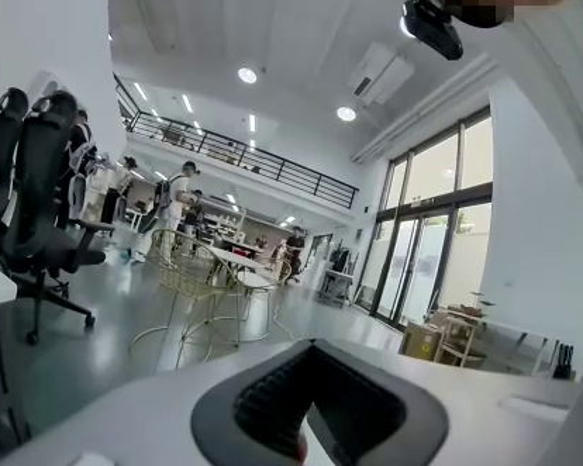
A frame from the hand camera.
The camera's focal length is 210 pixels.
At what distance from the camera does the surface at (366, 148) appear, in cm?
595.4
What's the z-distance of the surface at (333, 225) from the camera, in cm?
685.0
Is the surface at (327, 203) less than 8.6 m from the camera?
yes
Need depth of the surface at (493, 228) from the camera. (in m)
2.040
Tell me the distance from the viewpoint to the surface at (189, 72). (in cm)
535.9
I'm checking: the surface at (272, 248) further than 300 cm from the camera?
yes
